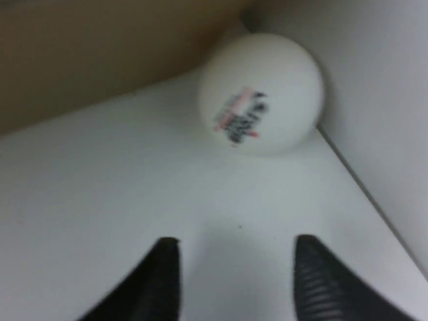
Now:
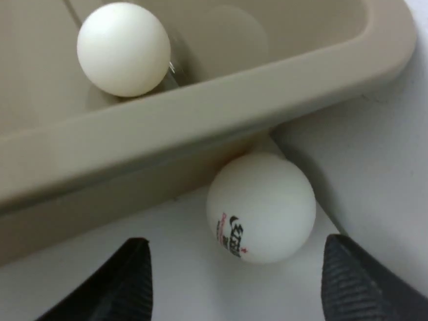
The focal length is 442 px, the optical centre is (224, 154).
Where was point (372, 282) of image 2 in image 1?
on the gripper
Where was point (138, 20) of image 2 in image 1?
out of view
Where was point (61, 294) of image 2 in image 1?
[1, 206]
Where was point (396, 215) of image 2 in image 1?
[383, 115]
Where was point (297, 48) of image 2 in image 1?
out of view
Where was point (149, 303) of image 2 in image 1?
on the gripper
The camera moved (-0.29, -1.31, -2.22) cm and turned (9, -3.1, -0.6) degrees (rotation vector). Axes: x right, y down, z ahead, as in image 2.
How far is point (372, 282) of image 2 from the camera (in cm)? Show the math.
In image 1: it moves with the camera, so can't triangulate
Estimated depth ≈ 8.9 cm
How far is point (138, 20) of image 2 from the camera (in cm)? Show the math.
In image 1: out of view, so can't triangulate
Estimated depth ≈ 18.1 cm
